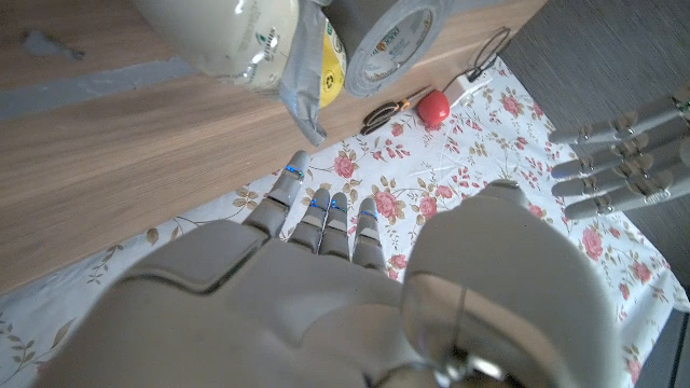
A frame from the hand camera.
Q1. How far is the scissors at 385,110 from me, looking through this camera?
A. 50 centimetres B. 107 centimetres C. 229 centimetres
A1. A. 50 centimetres

Q2. Estimate the camera's range to the spot at pixel 449,151.
A. 62 centimetres B. 32 centimetres
A2. A. 62 centimetres

Q3. Find the distance between the spot at pixel 533,163 and the camera.
A. 268 centimetres B. 139 centimetres C. 72 centimetres D. 38 centimetres
A3. C. 72 centimetres

Q4. The spot at pixel 160,209 — depth?
A. 253 centimetres B. 65 centimetres C. 128 centimetres D. 33 centimetres
A4. D. 33 centimetres

Q5. Where along the depth axis is the spot at pixel 422,74, counting from the camera?
A. 78 centimetres B. 48 centimetres
A5. B. 48 centimetres

